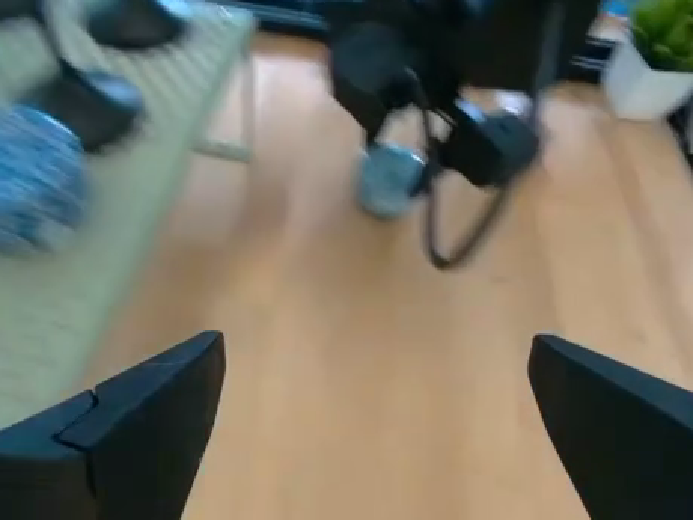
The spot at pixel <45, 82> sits 25 centimetres from the camera.
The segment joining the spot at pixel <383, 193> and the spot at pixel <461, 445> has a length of 21 centimetres.
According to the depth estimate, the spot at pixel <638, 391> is 8 centimetres from the camera.
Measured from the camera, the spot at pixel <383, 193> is 42 centimetres away.
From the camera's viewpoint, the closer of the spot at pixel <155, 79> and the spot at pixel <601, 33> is the spot at pixel <155, 79>.
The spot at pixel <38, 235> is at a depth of 21 centimetres.
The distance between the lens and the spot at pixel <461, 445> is 33 centimetres.
